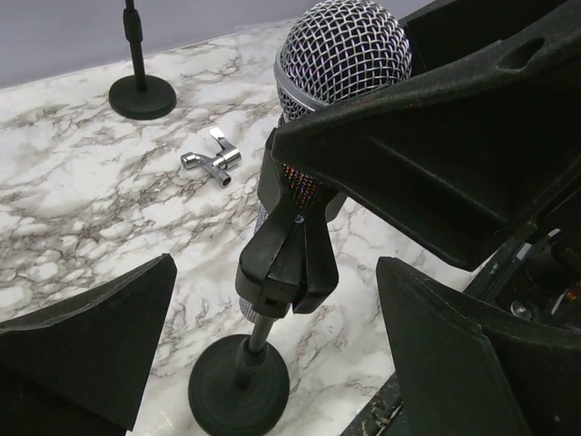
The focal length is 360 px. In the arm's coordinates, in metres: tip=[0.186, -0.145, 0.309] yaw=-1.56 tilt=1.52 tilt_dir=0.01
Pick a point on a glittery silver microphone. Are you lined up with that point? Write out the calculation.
Glittery silver microphone: pixel (346, 49)
Where the gripper would land if lowered straight down: (277, 267)
Offset right in the image ≈ 0.010 m
Offset up in the image ≈ 0.040 m
Image right, in the arm's axes = (cos(yaw), sin(yaw)) = (cos(-1.56), sin(-1.56)) = (0.011, -1.000)
Image up, in the arm's axes = (-sin(yaw), cos(yaw)) = (1.000, 0.011)
Move = offset right × image right + offset up × image up = 0.010 × (0.011, -1.000) + 0.040 × (1.000, 0.011) = (0.040, -0.010) m
Goal = tip + move = (0.186, -0.145) + (0.040, -0.010) = (0.226, -0.155) m
Length of the move = √(0.040² + (-0.010)²) = 0.041 m
Lined up (within 0.02 m)? 0.041 ≥ 0.02, so no
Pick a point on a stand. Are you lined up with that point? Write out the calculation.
Stand: pixel (239, 390)
Where the gripper would land if lowered straight down: (277, 267)
Offset right in the image ≈ 0.000 m
Offset up in the image ≈ 0.010 m, after correcting for the viewing angle (in raw pixels, the point is below the landing spot)
Image right, in the arm's axes = (cos(yaw), sin(yaw)) = (cos(-1.56), sin(-1.56)) = (0.011, -1.000)
Image up, in the arm's axes = (-sin(yaw), cos(yaw)) = (1.000, 0.011)
Move = offset right × image right + offset up × image up = 0.000 × (0.011, -1.000) + 0.010 × (1.000, 0.011) = (0.010, 0.000) m
Goal = tip + move = (0.186, -0.145) + (0.010, 0.000) = (0.196, -0.145) m
Length of the move = √(0.010² + 0.000²) = 0.010 m
Lined up (within 0.02 m)? 0.010 < 0.02, so yes
